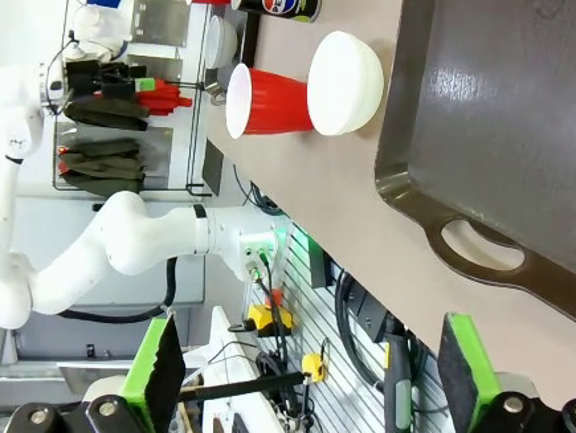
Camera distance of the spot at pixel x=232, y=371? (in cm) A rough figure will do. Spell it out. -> One hundred twenty-three centimetres.
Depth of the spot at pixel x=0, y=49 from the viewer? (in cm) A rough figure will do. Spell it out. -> Three hundred twenty-four centimetres.
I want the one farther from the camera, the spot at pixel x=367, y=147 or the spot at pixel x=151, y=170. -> The spot at pixel x=151, y=170.
